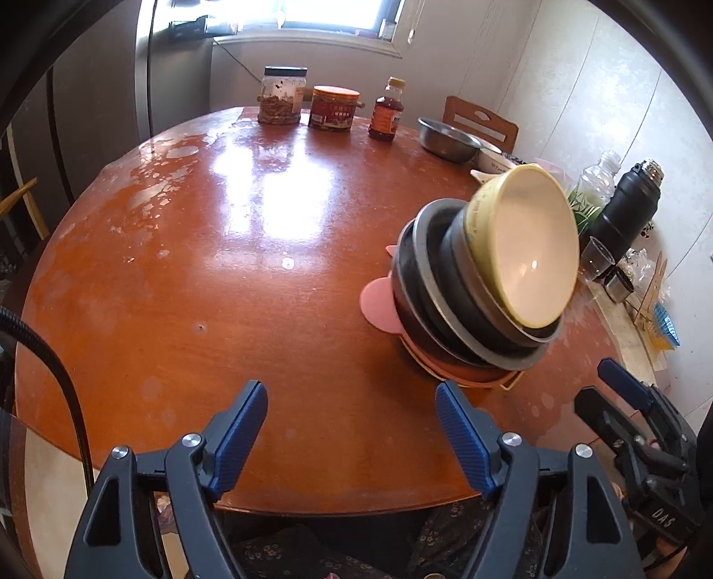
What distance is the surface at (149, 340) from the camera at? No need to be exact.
approximately 6in

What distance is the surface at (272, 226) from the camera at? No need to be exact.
approximately 10in

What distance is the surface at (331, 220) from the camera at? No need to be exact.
approximately 11in

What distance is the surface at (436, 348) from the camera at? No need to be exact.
approximately 7in

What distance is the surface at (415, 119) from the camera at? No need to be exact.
approximately 46in

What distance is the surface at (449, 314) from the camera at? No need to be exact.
approximately 6in

